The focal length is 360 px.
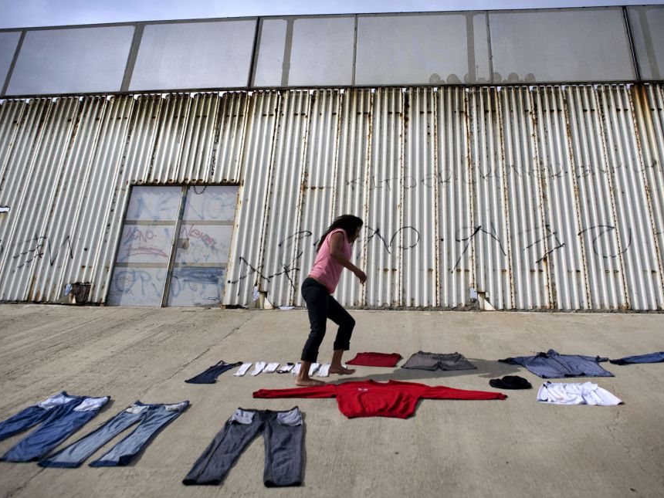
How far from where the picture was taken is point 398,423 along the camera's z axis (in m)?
2.51

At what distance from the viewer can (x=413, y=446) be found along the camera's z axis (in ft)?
7.32

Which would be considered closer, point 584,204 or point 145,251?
point 584,204

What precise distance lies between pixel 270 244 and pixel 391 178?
2.71 metres

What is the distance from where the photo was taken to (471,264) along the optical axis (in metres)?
6.37

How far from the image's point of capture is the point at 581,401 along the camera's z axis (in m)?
2.65

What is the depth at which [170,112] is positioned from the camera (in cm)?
847

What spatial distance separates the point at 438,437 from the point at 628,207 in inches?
257

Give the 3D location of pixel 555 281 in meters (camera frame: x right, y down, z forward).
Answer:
(3.99, 0.57, 6.03)

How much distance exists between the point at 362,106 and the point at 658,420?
7071 mm

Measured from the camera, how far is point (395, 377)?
137 inches

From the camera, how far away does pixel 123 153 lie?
8367mm

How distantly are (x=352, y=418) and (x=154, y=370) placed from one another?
2.32m

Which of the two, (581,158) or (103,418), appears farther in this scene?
(581,158)

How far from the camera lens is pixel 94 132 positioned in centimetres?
865

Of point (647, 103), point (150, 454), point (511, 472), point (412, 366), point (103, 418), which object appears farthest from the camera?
point (647, 103)

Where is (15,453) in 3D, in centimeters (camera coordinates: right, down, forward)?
(-189, 123, 238)

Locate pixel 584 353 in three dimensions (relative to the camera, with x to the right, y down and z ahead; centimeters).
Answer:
(296, 122, 394)

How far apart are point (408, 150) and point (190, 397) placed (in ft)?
19.5

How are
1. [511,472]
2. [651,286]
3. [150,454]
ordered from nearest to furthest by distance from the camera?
1. [511,472]
2. [150,454]
3. [651,286]

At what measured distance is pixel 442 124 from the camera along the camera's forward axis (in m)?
7.32

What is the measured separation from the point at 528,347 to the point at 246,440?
3.55 m
